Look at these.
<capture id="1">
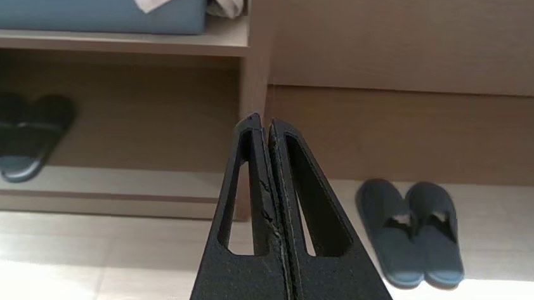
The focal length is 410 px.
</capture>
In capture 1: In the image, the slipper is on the right.
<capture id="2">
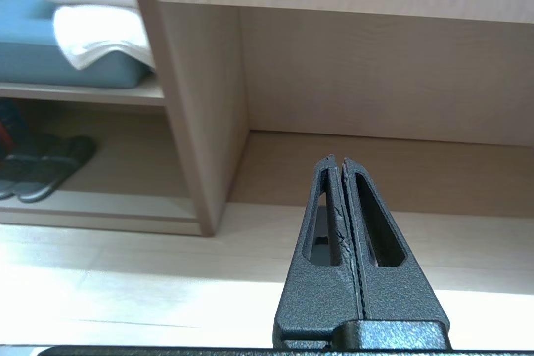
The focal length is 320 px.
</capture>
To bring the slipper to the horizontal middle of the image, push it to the right.
